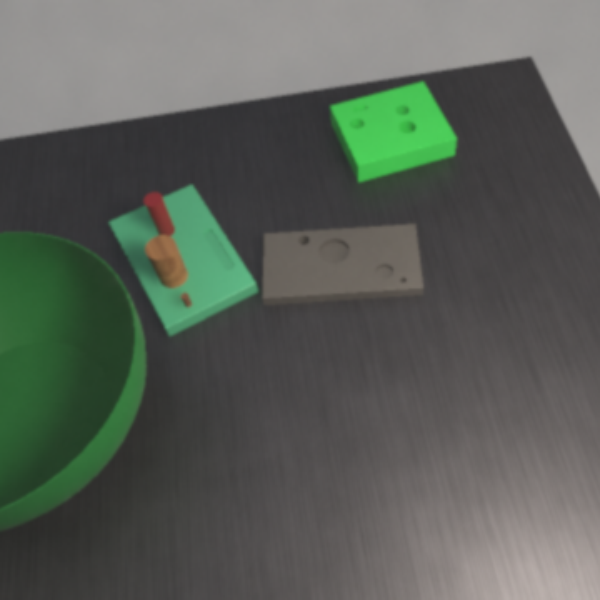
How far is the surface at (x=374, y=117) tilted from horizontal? 1 degree
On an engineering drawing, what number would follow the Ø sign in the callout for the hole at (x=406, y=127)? 1.9cm
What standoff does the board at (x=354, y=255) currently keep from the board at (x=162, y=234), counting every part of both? 0.6cm
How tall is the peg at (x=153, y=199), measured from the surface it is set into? 4.7cm
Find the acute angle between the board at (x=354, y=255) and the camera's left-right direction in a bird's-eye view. 1 degree
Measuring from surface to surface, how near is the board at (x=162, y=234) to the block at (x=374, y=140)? 15.2cm
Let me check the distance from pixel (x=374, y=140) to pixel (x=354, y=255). 14.0cm
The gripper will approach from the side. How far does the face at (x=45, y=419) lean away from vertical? 90 degrees
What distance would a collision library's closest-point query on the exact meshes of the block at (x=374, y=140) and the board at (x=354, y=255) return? 7.0cm
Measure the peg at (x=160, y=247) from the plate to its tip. 4.6cm
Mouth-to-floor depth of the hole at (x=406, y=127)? 1.2cm
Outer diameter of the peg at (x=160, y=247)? 2.7cm
